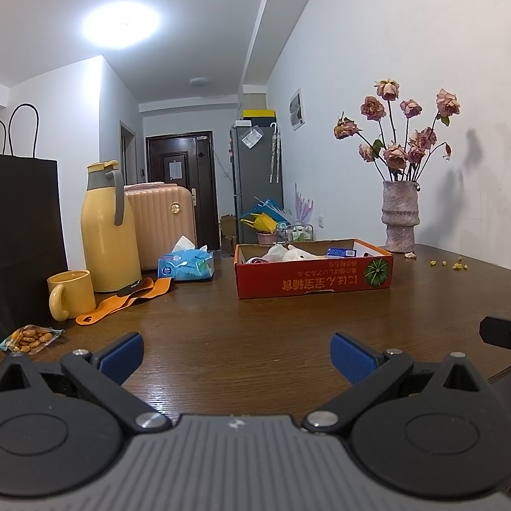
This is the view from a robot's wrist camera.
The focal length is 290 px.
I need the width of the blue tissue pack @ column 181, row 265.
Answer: 3.0 inches.
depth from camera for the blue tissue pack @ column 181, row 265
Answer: 27.5 inches.
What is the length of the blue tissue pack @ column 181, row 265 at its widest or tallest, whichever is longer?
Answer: 5.4 inches.
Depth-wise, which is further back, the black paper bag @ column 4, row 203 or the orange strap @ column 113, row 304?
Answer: The orange strap.
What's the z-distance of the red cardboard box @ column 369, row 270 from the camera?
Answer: 21.6 inches.
